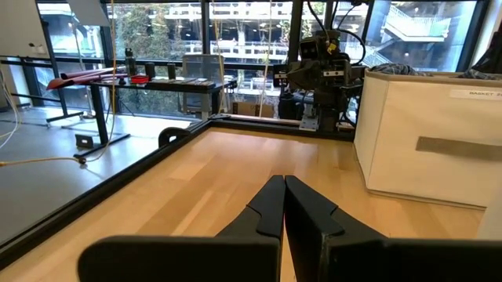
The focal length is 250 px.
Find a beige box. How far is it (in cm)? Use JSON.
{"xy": [427, 142], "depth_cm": 41.6}
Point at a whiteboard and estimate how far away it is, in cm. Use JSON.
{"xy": [21, 31], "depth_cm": 357.8}
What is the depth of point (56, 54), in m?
3.86
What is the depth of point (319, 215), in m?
0.07
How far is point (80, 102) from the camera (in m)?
4.08
